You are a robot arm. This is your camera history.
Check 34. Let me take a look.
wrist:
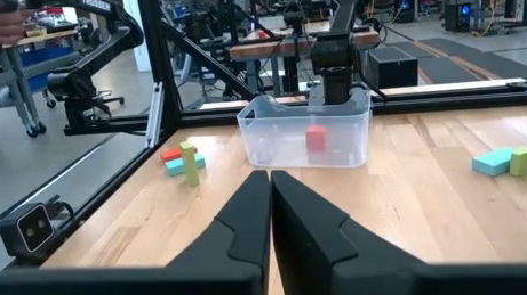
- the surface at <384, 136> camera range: 636 mm.
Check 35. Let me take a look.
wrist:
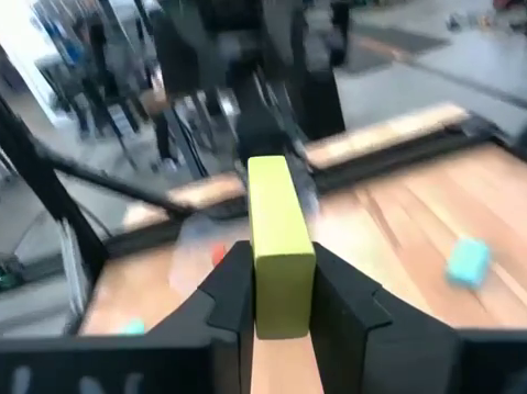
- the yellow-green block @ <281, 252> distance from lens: 84 mm.
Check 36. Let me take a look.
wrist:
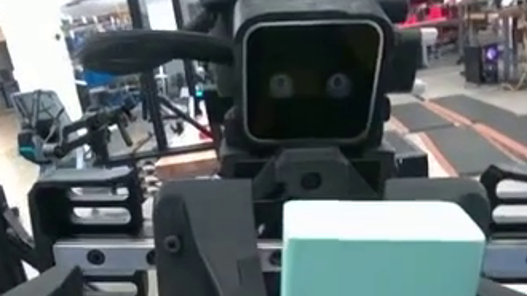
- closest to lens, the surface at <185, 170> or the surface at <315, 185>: The surface at <315, 185>.
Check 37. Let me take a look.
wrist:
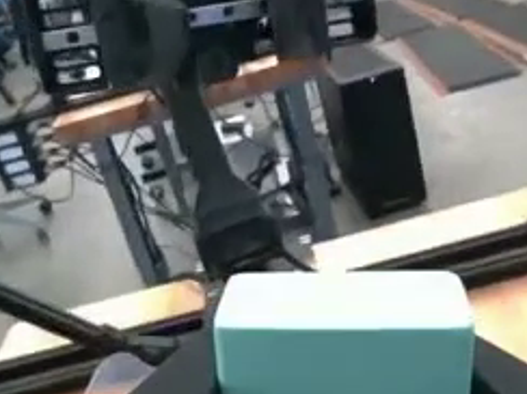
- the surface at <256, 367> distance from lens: 83 mm.
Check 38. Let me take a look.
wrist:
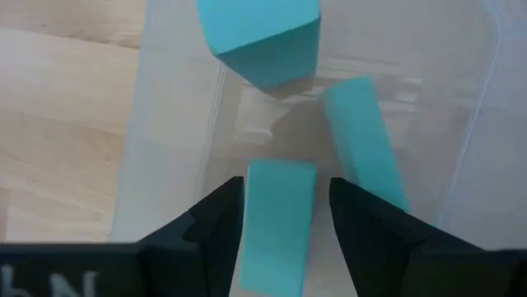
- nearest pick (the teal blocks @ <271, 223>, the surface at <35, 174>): The teal blocks @ <271, 223>.
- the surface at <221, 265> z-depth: 79 mm.
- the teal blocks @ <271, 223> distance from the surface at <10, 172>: 161 mm.
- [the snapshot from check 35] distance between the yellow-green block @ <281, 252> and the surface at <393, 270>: 407 mm.
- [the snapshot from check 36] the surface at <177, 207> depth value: 153 mm.
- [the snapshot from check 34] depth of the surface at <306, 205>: 82 mm.
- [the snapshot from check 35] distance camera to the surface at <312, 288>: 88 mm.
